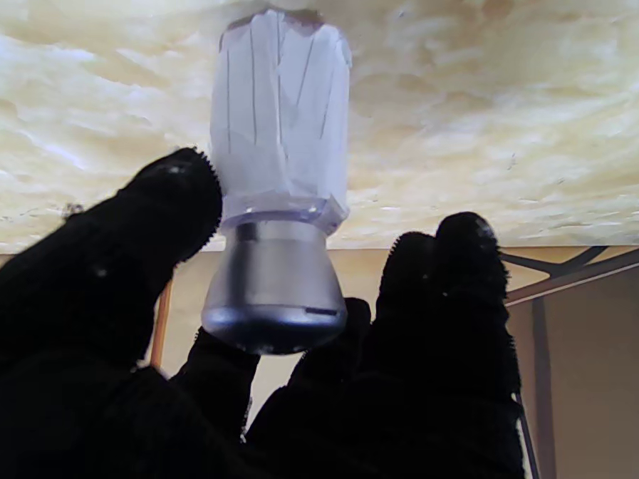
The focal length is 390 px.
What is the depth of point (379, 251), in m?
0.36
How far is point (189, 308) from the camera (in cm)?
38.5
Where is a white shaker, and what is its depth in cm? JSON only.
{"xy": [277, 165], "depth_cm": 9.4}
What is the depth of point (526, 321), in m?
0.33
